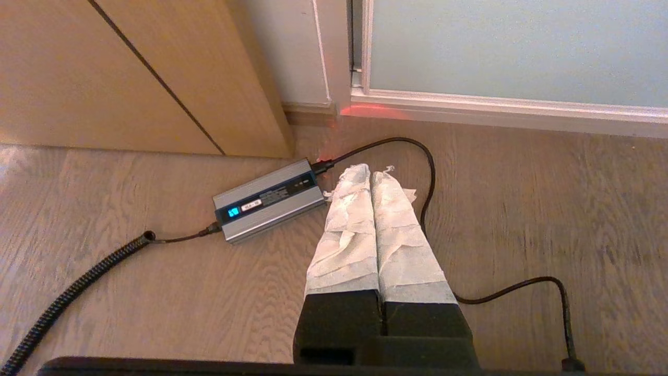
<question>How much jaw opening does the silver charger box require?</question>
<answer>Something like 4.2 inches.</answer>
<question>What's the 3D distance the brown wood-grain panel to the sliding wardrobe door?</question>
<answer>roughly 25.1 inches</answer>
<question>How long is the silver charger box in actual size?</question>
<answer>It's about 8.8 inches long.</answer>
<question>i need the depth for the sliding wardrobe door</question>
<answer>Maybe 23.7 inches.</answer>
